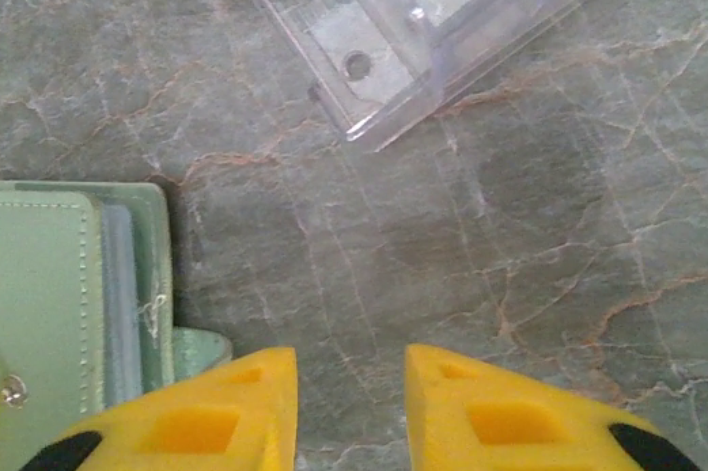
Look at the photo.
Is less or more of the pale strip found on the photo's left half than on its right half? more
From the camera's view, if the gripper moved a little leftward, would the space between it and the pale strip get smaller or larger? smaller
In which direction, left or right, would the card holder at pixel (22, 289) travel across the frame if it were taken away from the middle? left
